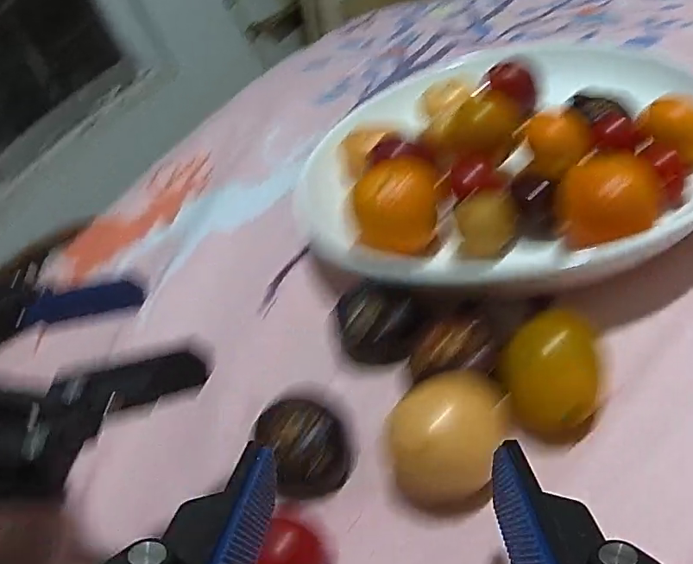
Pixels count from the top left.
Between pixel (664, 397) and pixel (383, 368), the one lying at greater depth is pixel (383, 368).
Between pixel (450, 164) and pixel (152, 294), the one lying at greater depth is pixel (152, 294).
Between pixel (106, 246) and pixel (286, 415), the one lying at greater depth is pixel (106, 246).
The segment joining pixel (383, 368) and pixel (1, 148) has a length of 137.5 cm.
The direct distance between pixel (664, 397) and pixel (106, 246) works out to 42.4 cm.
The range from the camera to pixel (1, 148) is 115.6 cm.
